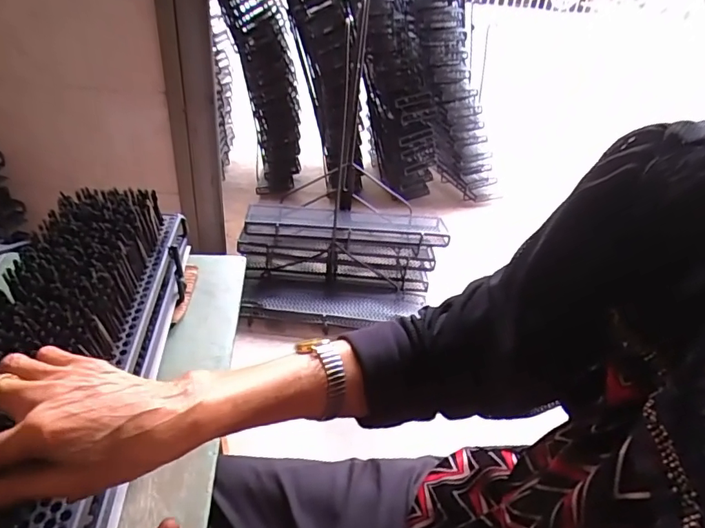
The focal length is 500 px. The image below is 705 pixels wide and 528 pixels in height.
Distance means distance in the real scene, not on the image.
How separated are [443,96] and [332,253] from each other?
987mm

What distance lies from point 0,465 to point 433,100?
2067mm

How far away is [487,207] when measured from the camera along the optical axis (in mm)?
2419

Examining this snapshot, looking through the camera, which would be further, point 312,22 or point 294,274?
point 312,22

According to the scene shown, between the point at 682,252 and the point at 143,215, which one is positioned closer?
the point at 682,252

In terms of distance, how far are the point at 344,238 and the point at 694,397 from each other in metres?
1.35

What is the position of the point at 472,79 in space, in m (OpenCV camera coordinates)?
(0.507, -0.779, 2.110)

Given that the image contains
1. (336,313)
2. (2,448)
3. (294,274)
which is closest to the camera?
(2,448)

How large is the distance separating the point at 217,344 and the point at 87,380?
0.29 metres

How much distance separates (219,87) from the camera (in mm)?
2551

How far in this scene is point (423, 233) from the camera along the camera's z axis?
5.168ft

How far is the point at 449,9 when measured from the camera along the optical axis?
194.4 centimetres

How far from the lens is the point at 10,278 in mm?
484

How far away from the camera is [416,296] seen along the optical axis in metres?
1.60

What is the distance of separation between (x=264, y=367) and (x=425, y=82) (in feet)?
6.40

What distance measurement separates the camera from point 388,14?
1.94 meters

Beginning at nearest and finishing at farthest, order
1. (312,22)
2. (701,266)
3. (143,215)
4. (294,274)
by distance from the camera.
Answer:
(701,266) < (143,215) < (294,274) < (312,22)

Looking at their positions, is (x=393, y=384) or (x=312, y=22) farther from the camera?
(x=312, y=22)

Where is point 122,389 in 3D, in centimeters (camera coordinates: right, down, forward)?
(-14.9, 8.1, 32.0)

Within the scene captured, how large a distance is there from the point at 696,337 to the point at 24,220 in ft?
5.37

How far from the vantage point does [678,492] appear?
203 mm

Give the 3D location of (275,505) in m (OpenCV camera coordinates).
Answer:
(-0.080, 0.251, 0.516)

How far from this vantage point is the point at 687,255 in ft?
0.73
